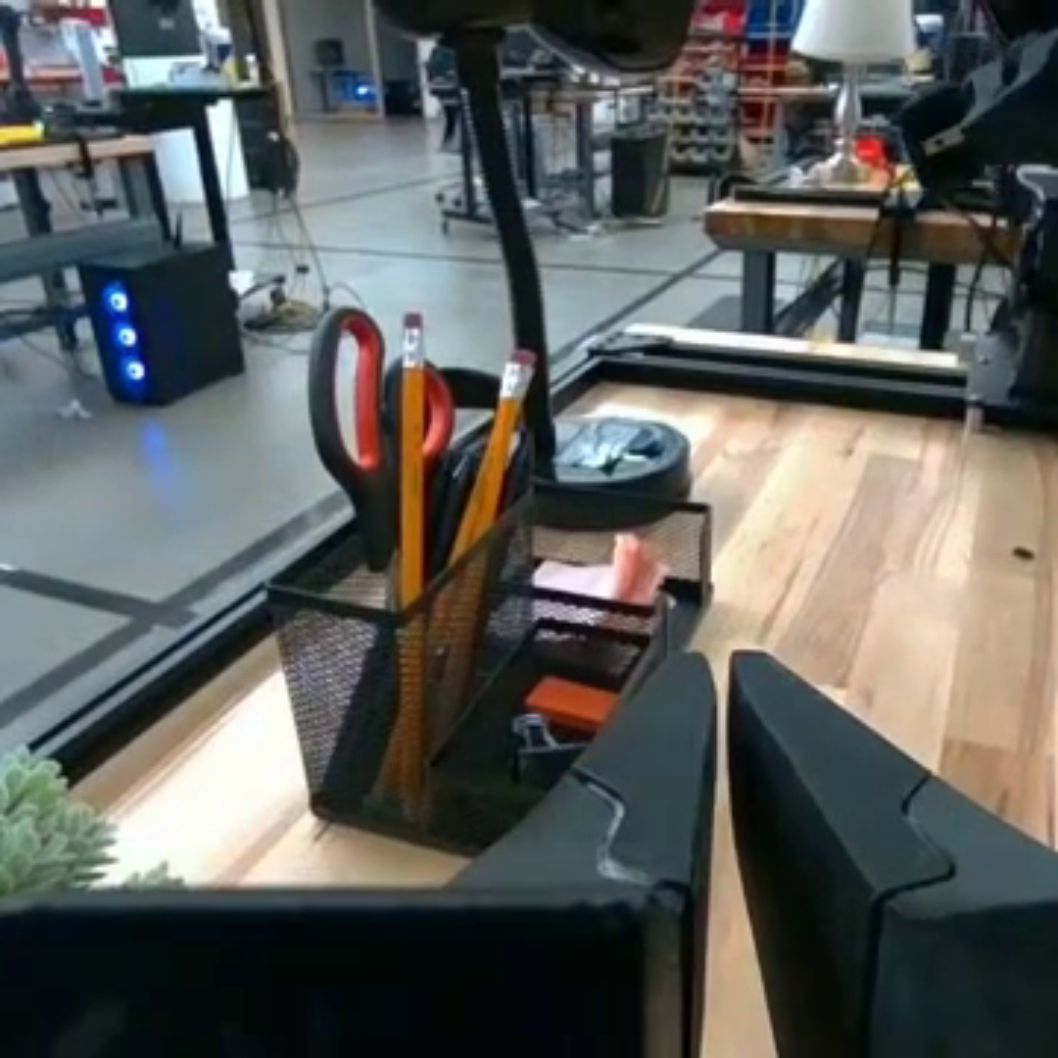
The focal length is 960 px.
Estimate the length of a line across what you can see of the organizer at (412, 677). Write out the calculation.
True size: about 15.8 cm
Edge pixels: (296, 715), (669, 636)
Apparent size = sqrt((669 - 296)^2 + (715 - 636)^2) = 381 px
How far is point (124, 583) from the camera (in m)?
2.297
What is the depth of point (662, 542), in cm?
50.3
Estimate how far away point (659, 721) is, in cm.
8.5
